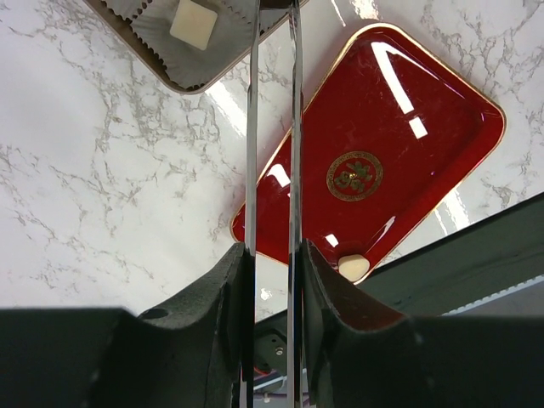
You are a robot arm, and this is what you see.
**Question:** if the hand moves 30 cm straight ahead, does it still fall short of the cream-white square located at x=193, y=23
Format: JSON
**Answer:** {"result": false}

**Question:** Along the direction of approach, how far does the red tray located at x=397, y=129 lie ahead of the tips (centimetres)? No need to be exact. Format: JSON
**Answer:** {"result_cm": 16}

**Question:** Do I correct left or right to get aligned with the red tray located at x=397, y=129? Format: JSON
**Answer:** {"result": "right"}

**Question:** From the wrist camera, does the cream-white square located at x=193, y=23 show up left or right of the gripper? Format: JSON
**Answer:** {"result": "left"}

